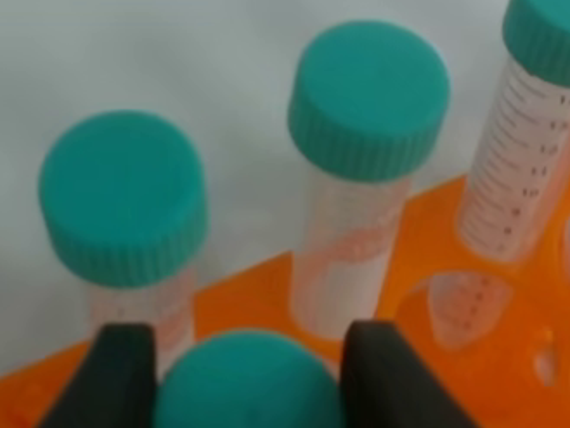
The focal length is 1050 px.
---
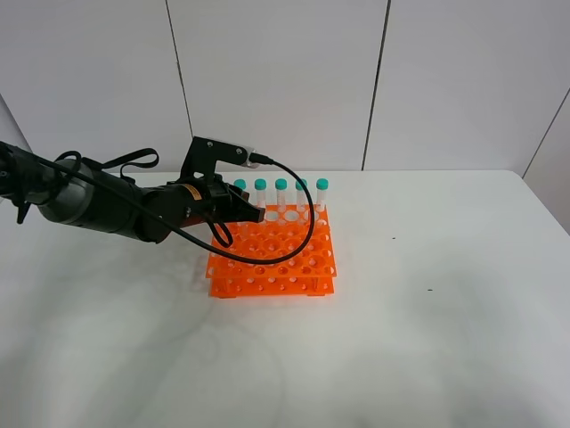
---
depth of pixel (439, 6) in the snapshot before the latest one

14.1 inches

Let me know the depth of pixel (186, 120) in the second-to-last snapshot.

12.8 inches

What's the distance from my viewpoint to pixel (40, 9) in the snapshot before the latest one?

13.6 inches

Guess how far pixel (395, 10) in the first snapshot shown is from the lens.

14.0 inches

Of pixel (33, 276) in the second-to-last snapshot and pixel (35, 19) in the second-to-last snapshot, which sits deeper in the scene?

pixel (35, 19) in the second-to-last snapshot

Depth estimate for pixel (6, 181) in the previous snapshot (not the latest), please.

12.1 inches

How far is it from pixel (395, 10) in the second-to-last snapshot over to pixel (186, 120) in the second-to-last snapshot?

3.3 inches

